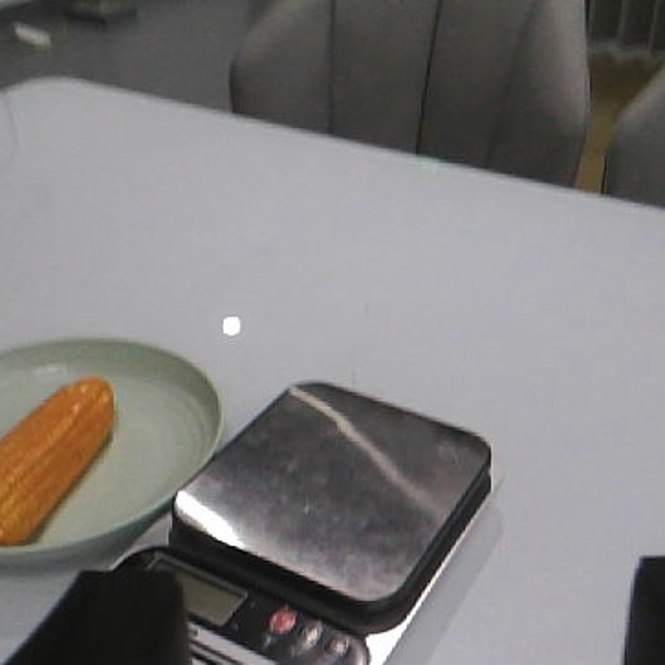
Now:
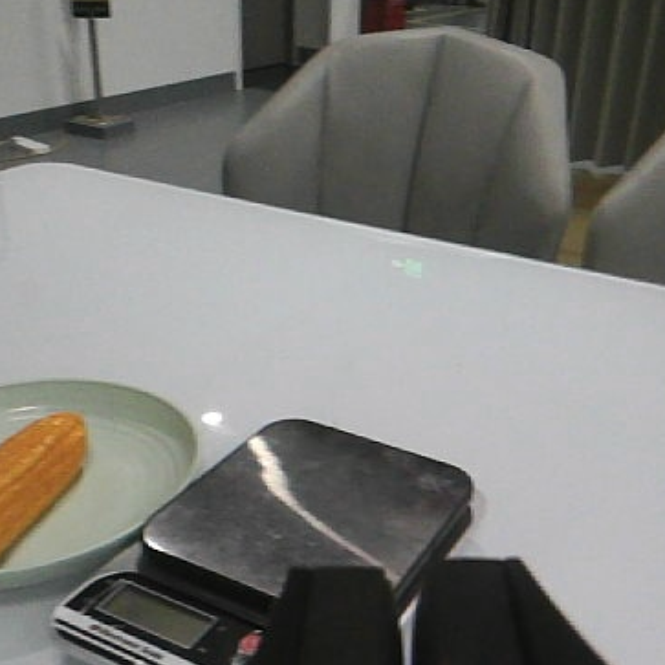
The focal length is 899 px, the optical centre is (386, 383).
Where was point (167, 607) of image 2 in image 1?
[200, 581]
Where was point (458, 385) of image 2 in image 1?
[475, 331]
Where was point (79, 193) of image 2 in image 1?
[86, 118]
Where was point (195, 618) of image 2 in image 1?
[226, 593]
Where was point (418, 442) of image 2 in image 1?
[436, 401]
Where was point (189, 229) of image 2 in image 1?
[200, 158]
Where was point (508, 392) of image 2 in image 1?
[525, 338]
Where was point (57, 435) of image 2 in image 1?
[85, 402]
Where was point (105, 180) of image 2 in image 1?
[111, 102]
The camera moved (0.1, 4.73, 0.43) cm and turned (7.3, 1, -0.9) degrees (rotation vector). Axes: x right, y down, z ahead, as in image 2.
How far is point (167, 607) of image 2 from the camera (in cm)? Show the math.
Same point in image 1: (200, 581)
Lens distortion: small
Corrected for the turn = (200, 581) rotated by (-7.3, -1, 0.9) degrees = (172, 703)
Disparity in y = 703 - 607 = 96 px
Pixels from centre = 703 - 383 = 320 px
Depth = (focal length * move down - pixels from centre * move ahead) / disparity = (899 * 4.73 - 320 * 0.43) / 96 = (4252.27 - 137.6) / 96 = 4114.67 / 96 = 42.9 cm
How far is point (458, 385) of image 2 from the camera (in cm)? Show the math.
Same point in image 1: (475, 331)
Lens distortion: small
Corrected for the turn = (475, 331) rotated by (-7.3, -1, 0.9) degrees = (459, 447)
Disparity in y = 447 - 385 = 62 px
Pixels from centre = 447 - 383 = 64 px
Depth = (focal length * move down - pixels from centre * move ahead) / disparity = (899 * 4.73 - 64 * 0.43) / 62 = (4252.27 - 27.52) / 62 = 4224.75 / 62 = 68.1 cm
